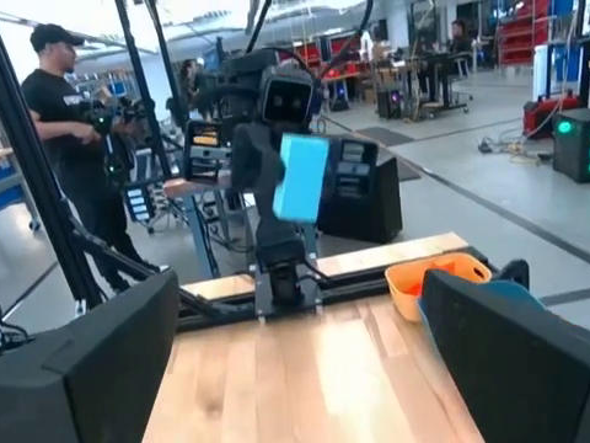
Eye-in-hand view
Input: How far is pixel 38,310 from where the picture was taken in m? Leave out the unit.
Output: 2.61
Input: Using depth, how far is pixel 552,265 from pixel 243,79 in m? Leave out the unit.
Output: 2.33
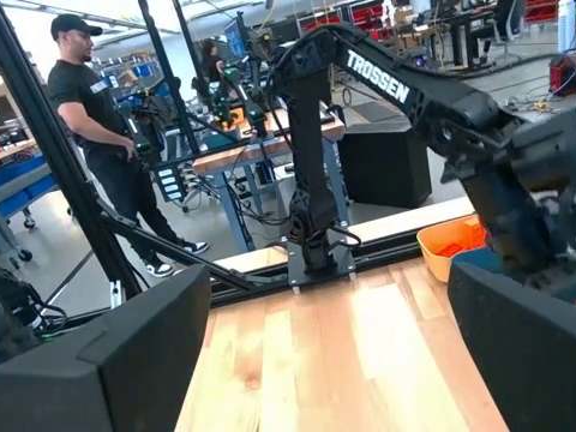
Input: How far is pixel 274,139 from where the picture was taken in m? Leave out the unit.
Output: 1.88
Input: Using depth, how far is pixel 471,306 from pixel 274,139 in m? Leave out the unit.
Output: 1.84
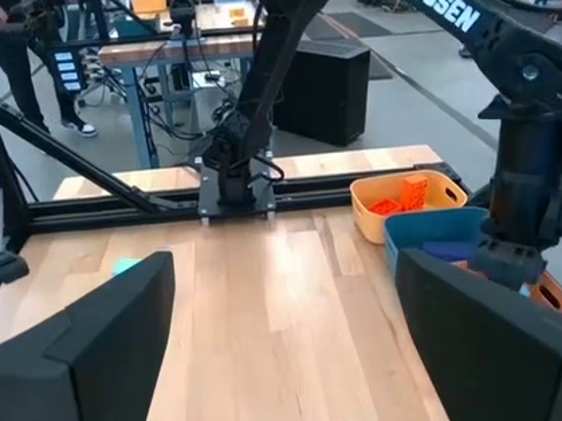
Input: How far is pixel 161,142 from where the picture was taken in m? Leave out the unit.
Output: 2.48
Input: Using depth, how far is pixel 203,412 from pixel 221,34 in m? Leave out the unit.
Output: 1.62
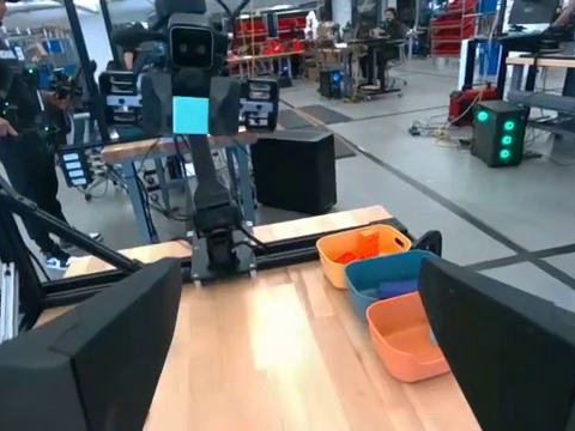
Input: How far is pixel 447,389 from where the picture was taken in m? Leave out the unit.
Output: 0.48
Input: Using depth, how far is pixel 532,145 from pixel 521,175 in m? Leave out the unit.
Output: 0.75
